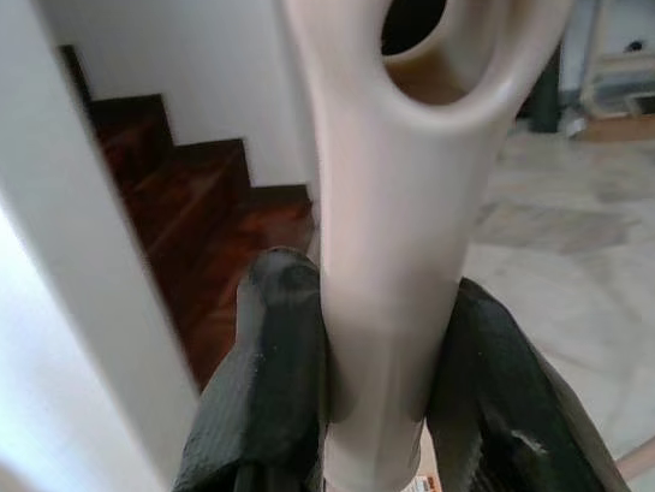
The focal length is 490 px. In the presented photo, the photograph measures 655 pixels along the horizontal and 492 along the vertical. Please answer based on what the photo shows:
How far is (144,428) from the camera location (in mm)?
659

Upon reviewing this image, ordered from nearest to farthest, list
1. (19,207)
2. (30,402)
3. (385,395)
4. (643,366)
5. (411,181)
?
(411,181), (385,395), (19,207), (30,402), (643,366)

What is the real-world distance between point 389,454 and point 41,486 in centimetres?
88.0

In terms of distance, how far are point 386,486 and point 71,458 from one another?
2.451ft

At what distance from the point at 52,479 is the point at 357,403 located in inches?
33.69

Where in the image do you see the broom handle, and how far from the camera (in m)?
(397, 270), 0.064 m

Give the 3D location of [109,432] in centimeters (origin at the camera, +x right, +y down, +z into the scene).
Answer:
(-28.2, 24.1, 63.5)

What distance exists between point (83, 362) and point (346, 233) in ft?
1.939

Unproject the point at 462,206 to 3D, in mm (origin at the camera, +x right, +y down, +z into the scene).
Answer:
(17, -5, 62)

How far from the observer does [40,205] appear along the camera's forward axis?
0.509 metres

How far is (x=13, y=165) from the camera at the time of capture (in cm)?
48.0

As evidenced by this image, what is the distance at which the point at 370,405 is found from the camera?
80mm

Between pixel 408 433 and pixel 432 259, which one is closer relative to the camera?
pixel 432 259

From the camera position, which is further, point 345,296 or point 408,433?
point 408,433

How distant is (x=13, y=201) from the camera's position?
1.573 ft

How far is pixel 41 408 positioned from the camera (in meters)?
0.630

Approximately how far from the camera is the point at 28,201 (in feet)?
1.627

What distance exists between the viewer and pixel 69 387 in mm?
591
